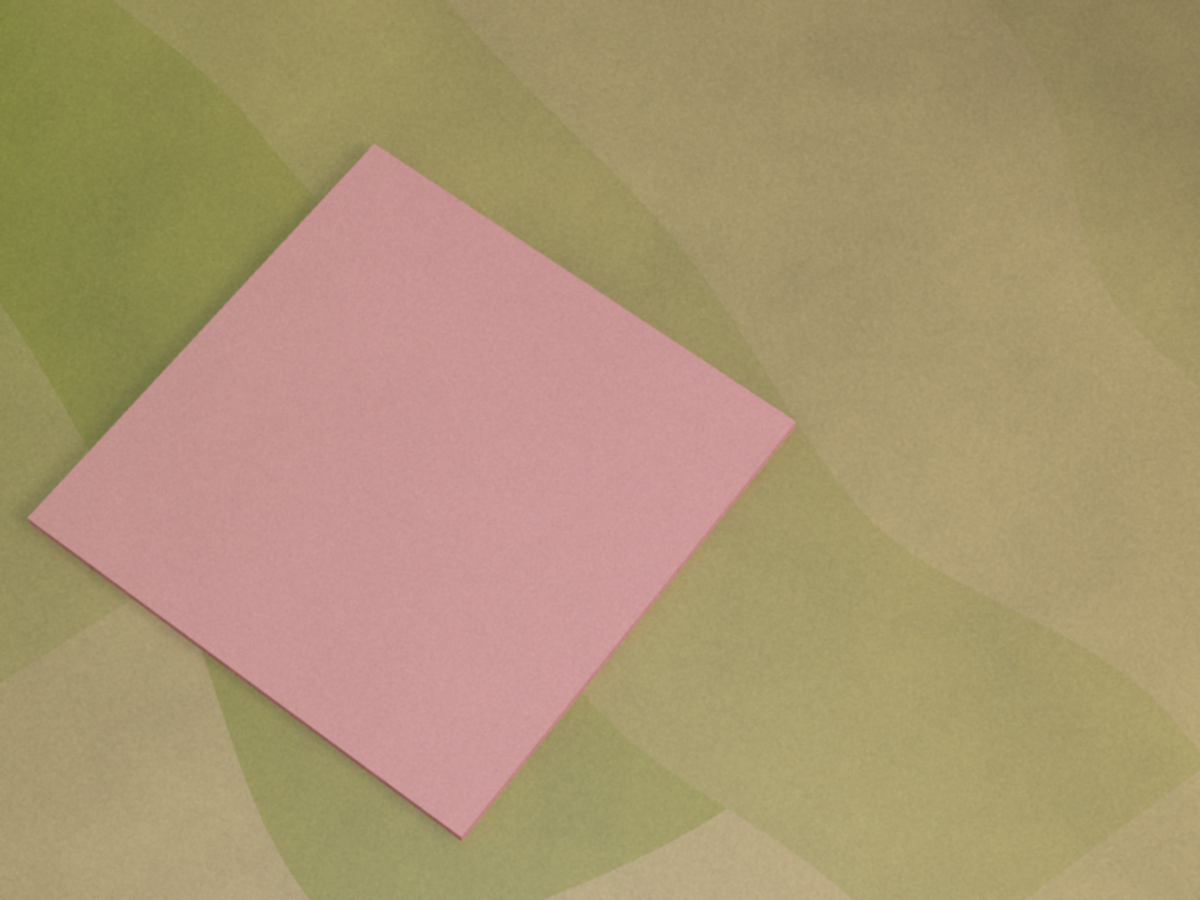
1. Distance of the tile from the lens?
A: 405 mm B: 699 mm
A
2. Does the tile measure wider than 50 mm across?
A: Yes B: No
A
